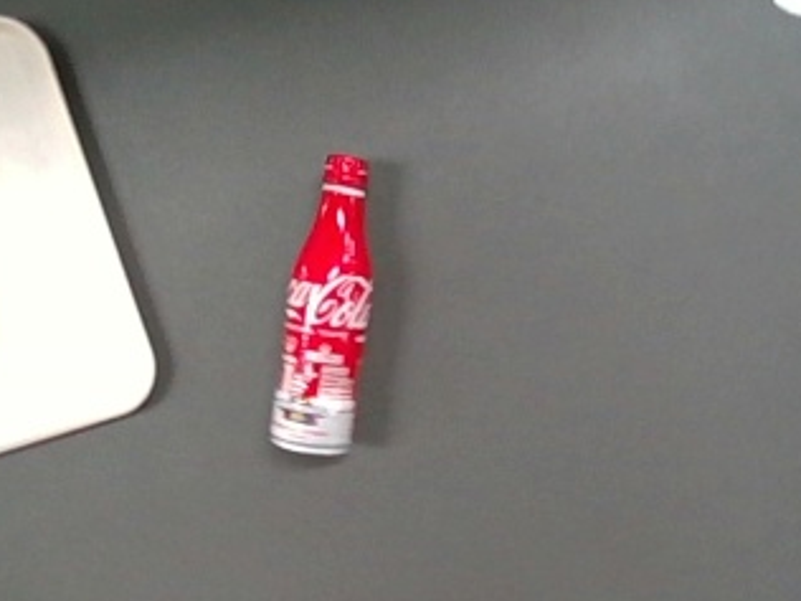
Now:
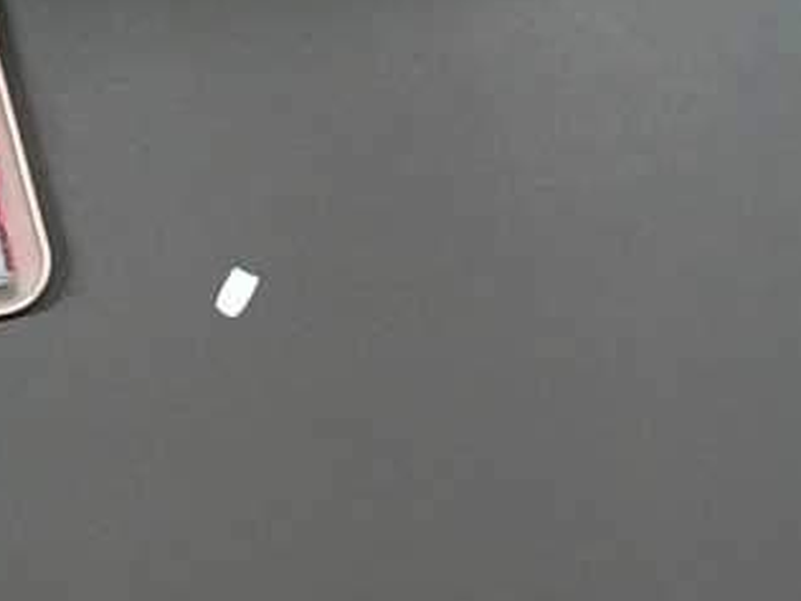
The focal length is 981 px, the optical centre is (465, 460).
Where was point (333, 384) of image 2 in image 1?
[432, 445]
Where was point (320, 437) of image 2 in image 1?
[424, 496]
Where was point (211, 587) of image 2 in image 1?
out of view
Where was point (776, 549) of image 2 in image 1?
out of view
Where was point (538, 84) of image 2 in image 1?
[601, 147]
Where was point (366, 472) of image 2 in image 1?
[470, 525]
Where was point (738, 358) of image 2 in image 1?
out of view
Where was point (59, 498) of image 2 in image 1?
[191, 571]
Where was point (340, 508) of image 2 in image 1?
[449, 559]
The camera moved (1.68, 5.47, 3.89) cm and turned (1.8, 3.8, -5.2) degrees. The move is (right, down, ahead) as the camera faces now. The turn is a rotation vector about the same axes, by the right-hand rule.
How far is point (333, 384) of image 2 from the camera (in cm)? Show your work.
In image 1: (432, 445)
Lens distortion: small
With the camera's turn undone = (432, 445) rotated by (-1.8, -3.8, 5.2) degrees = (367, 470)
Shift in y = 470 - 384 = 86 px
Pixels from centre = 470 - 460 = 10 px
Depth = (focal length * move down - pixels from centre * move ahead) / shift = (981 * 5.47 - 10 * 3.89) / 86 = (5366.07 - 38.9) / 86 = 5327.17 / 86 = 61.9 cm
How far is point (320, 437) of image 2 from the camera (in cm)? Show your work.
In image 1: (424, 496)
Lens distortion: small
With the camera's turn undone = (424, 496) rotated by (-1.8, -3.8, 5.2) degrees = (354, 520)
Shift in y = 520 - 437 = 83 px
Pixels from centre = 520 - 460 = 60 px
Depth = (focal length * move down - pixels from centre * move ahead) / shift = (981 * 5.47 - 60 * 3.89) / 83 = (5366.07 - 233.4) / 83 = 5132.67 / 83 = 61.8 cm
